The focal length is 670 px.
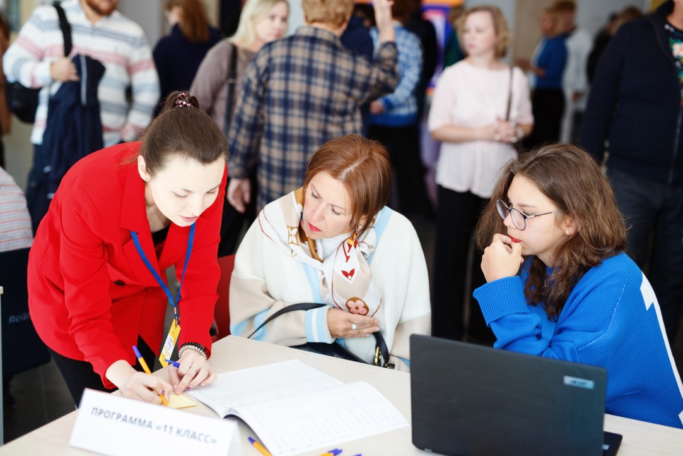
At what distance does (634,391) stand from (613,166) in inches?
56.5

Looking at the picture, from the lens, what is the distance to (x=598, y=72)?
274cm

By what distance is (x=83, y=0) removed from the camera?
295 centimetres

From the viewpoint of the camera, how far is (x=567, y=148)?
1.64 m

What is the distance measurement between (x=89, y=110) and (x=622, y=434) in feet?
7.96

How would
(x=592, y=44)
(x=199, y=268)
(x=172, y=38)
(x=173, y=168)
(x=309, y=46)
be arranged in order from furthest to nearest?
(x=592, y=44), (x=172, y=38), (x=309, y=46), (x=199, y=268), (x=173, y=168)

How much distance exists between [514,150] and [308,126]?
3.19ft

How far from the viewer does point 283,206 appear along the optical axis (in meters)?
1.94

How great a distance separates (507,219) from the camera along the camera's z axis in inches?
64.5

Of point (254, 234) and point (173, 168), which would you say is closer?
point (173, 168)

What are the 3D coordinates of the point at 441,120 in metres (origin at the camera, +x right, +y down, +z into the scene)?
(0.46, -0.49, 3.08)

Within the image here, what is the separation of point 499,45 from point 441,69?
4.31m

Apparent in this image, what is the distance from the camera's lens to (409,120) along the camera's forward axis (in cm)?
464

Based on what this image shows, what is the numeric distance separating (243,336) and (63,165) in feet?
4.51

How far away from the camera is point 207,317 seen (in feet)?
5.51

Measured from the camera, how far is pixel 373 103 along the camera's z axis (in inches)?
168

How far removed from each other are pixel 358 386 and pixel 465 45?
6.78 ft

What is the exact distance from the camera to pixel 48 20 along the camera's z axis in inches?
115

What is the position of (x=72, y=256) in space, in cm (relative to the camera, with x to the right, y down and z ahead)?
(-59, 6, 148)

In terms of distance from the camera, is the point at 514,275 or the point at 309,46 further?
the point at 309,46

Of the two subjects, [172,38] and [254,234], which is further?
[172,38]

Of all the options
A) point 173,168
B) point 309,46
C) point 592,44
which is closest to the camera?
point 173,168

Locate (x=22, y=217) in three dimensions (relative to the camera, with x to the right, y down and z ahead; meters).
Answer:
(-1.01, -0.03, 2.13)
